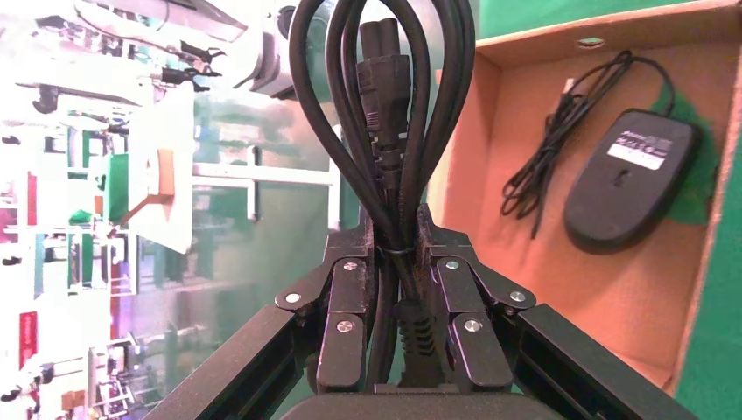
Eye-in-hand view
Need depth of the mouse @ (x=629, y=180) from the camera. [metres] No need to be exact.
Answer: 0.26 metres.
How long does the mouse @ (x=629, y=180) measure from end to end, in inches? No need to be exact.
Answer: 4 inches.
